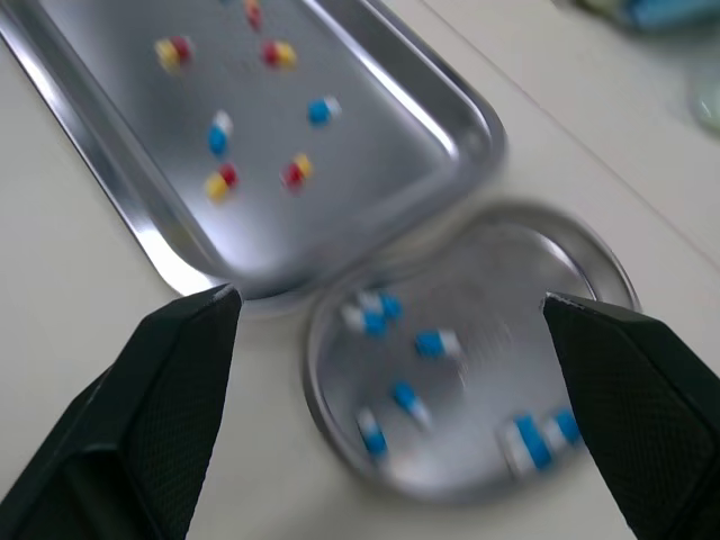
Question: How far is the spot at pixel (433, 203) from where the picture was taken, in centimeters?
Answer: 24.0 cm

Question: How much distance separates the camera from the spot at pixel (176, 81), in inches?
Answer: 10.3 in

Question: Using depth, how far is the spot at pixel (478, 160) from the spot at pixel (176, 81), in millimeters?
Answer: 187 mm

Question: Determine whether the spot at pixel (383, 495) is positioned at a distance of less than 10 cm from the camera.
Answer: no

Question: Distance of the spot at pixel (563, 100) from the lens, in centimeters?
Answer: 32.4 cm

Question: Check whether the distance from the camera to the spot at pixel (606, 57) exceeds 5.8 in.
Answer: yes

